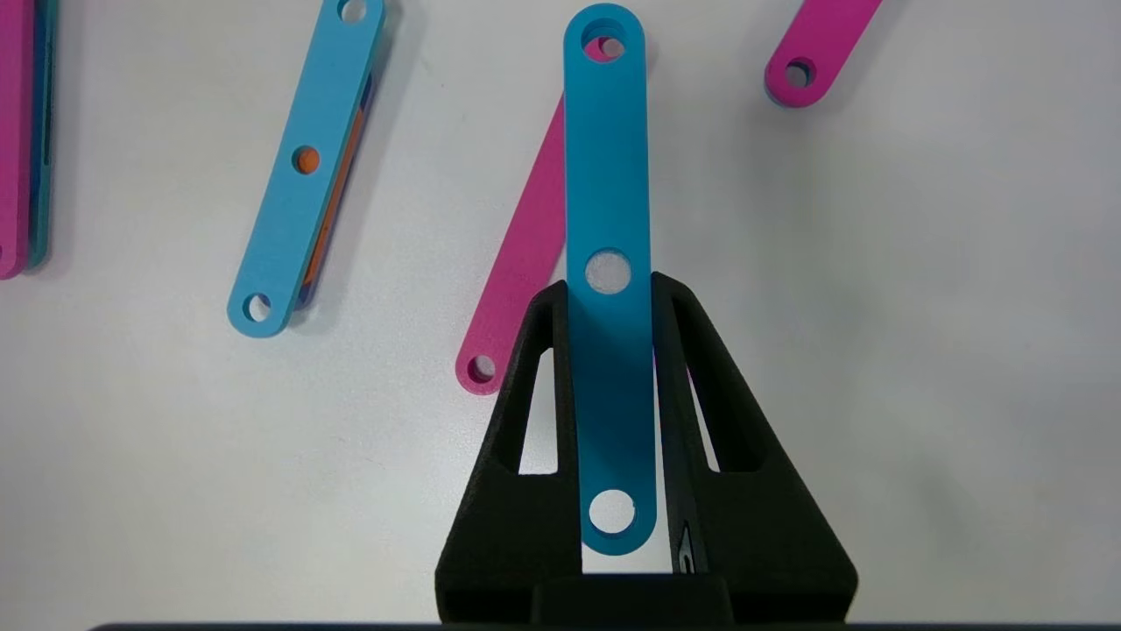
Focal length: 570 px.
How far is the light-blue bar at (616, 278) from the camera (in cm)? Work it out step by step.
Actual size ≈ 1.8 cm
Edges: (566, 280), (650, 278)
Size in pixels = √((650 − 566)² + (280 − 278)²) = 84 px
Depth = focal length × actual size ÷ size in pixels = 570 × 1.8 ÷ 84 = 12.2 cm
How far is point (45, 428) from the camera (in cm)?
20.2
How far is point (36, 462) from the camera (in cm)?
20.2
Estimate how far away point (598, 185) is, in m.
0.126
